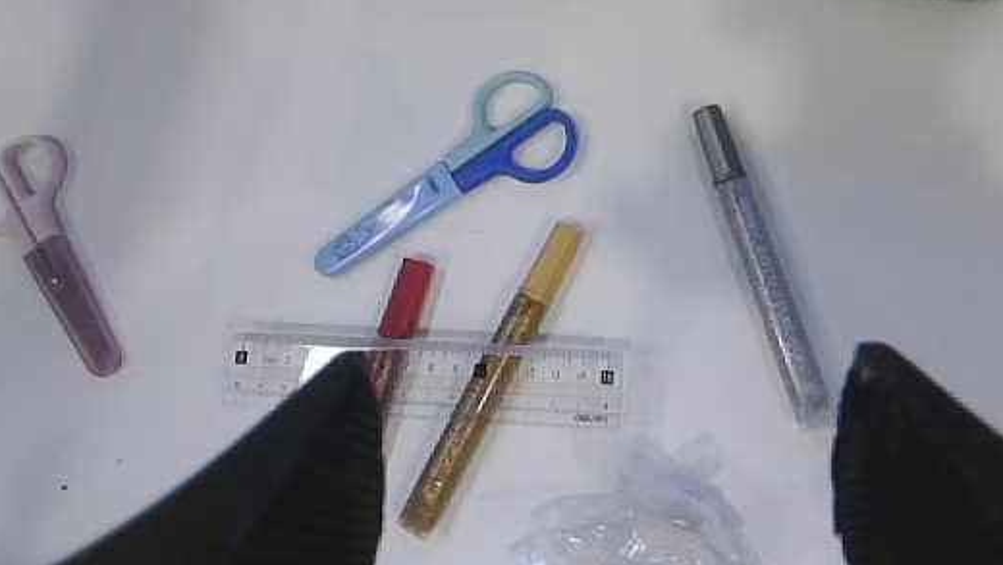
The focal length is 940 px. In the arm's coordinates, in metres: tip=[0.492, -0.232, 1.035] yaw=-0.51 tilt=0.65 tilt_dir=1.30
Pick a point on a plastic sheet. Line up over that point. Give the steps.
Plastic sheet: at (647, 562)
Spot straight below the gripper: (706, 367)
Offset right in the picture ≈ -0.025 m
Offset up in the picture ≈ -0.069 m
Picture right, in the arm's axes = (cos(yaw), sin(yaw)) = (cos(-0.51), sin(-0.51)) = (0.873, -0.488)
Picture up, in the arm's axes = (-sin(yaw), cos(yaw)) = (0.488, 0.873)
Move = offset right × picture right + offset up × picture up = -0.025 × (0.873, -0.488) + (-0.069) × (0.488, 0.873) = (-0.055, -0.048) m
Target = tip + move = (0.492, -0.232) + (-0.055, -0.048) = (0.437, -0.280) m
Length of the move = √((-0.055)² + (-0.048)²) = 0.073 m
Lined up already (within 0.02 m)? 0.073 ≥ 0.02, so no
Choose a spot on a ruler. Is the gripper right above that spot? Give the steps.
Ruler: at (425, 371)
Spot straight below the gripper: (706, 367)
Offset right in the picture ≈ -0.111 m
Offset up in the picture ≈ 0.001 m
Picture right, in the arm's axes = (cos(yaw), sin(yaw)) = (cos(-0.51), sin(-0.51)) = (0.873, -0.488)
Picture up, in the arm's axes = (-sin(yaw), cos(yaw)) = (0.488, 0.873)
Move = offset right × picture right + offset up × picture up = -0.111 × (0.873, -0.488) + 0.001 × (0.488, 0.873) = (-0.096, 0.055) m
Target = tip + move = (0.492, -0.232) + (-0.096, 0.055) = (0.396, -0.177) m
Length of the move = √((-0.096)² + 0.055²) = 0.111 m
Lined up (within 0.02 m)? 0.111 ≥ 0.02, so no
